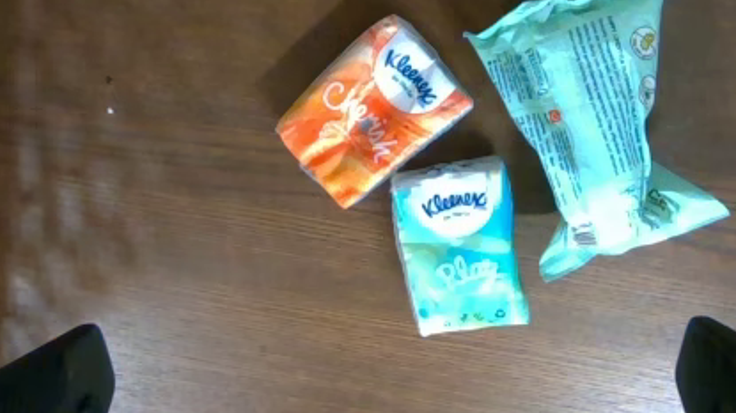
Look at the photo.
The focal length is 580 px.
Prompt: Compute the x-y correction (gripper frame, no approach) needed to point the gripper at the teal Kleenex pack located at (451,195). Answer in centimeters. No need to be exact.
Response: It's 2 centimeters right and 6 centimeters down in the gripper's frame.

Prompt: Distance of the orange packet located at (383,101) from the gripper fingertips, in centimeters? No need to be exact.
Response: Close to 16 centimeters.

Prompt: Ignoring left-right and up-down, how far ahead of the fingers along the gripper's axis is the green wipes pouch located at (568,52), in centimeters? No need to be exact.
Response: 14 centimeters in the pointing direction.

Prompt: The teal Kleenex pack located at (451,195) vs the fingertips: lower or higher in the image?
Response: The teal Kleenex pack located at (451,195) is higher in the image.

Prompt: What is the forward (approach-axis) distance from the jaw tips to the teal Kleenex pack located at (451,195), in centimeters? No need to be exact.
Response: About 15 centimeters, forward only.

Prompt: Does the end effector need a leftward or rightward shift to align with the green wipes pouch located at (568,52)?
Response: I'm going with right.

